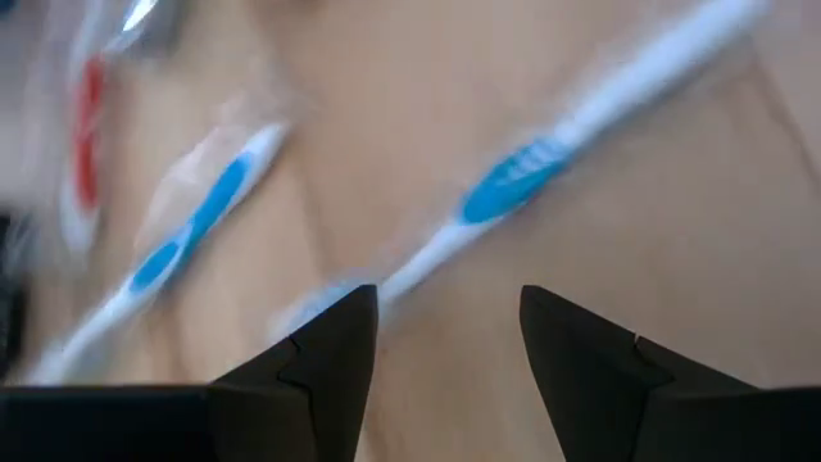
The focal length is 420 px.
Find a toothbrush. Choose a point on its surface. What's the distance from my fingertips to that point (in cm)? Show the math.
Where the fingertips would meet: at (452, 307), depth: about 11.0 cm
Toothbrush: at (167, 261), depth: about 16.3 cm
Forward = object depth - fingertip depth = 16.3 - 11.0 = 5.3 cm
Right of the fingertips: about -10.7 cm
Down from the fingertips: about -0.9 cm
Distance = sqrt(forward^2 + right^2 + down^2) = sqrt(5.3^2 + (-10.7)^2 + (-0.9)^2) = 12.0 cm
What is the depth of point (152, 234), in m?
0.179
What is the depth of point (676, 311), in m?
0.107
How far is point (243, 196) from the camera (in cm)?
15.7
